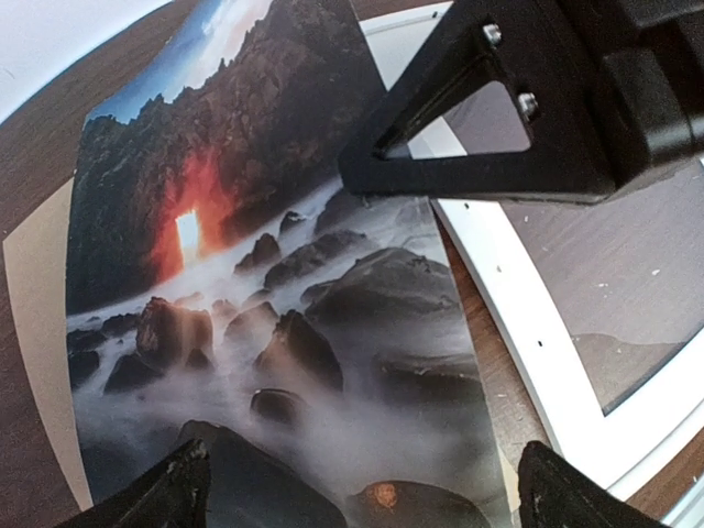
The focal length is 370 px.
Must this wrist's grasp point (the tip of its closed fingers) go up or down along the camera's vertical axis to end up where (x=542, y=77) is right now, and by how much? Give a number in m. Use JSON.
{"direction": "up", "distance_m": 0.097}

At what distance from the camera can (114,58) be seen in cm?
30.0

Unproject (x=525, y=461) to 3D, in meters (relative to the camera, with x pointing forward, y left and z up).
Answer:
(0.090, -0.047, -0.053)

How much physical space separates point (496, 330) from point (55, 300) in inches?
13.45

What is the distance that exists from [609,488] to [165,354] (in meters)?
0.323

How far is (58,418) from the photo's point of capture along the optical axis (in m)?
0.212

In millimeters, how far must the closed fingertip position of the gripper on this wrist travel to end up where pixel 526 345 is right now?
162

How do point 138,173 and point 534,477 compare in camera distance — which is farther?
point 138,173

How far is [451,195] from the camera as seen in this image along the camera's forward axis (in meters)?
0.095

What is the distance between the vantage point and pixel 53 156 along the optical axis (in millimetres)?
271

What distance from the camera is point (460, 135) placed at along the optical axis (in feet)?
0.849

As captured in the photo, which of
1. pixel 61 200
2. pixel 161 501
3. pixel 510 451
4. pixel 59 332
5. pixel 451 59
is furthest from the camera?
pixel 61 200

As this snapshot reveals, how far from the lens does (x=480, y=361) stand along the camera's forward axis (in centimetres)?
22.2

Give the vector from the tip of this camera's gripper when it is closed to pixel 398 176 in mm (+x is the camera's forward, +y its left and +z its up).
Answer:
(10, -10, 81)

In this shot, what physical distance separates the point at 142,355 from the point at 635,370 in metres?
0.352

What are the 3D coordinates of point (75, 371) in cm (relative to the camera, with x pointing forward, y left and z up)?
(22.1, 22.1, -7.4)

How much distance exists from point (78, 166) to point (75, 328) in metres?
0.152

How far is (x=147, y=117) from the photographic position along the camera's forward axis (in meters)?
0.263

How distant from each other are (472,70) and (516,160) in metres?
0.040

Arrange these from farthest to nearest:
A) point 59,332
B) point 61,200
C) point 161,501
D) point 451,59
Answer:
point 61,200, point 59,332, point 451,59, point 161,501

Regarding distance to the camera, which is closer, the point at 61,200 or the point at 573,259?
the point at 573,259

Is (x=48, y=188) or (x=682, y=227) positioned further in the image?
(x=48, y=188)

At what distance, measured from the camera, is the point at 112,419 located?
21.2cm

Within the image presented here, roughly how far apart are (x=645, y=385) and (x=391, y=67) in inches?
12.48

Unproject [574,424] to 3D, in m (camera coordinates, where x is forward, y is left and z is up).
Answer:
(0.204, -0.142, -0.099)

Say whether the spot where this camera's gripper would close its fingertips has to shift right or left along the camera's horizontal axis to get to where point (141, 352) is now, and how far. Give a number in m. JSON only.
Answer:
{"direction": "left", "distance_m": 0.154}

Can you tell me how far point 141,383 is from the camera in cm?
21.8
